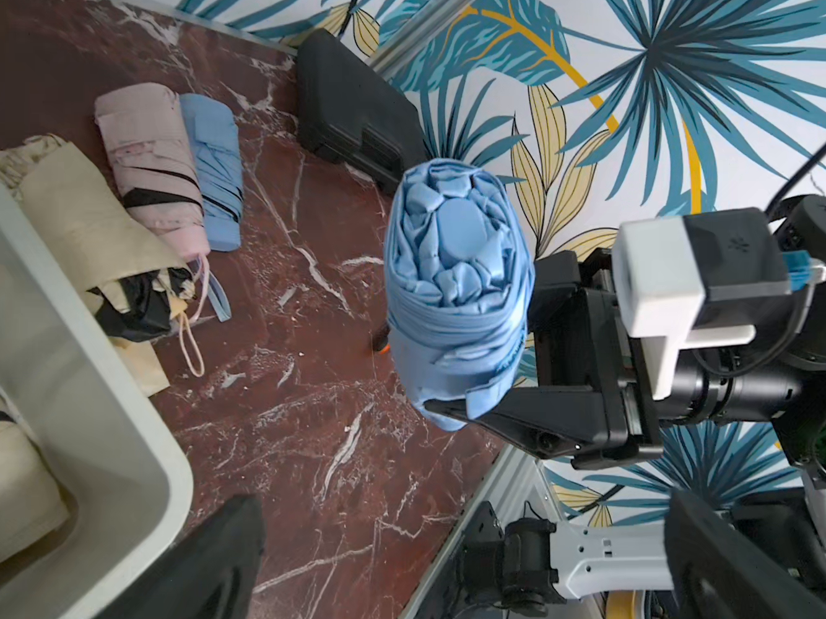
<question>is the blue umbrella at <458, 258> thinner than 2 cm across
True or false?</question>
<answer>false</answer>
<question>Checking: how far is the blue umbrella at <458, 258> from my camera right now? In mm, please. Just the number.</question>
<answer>130</answer>
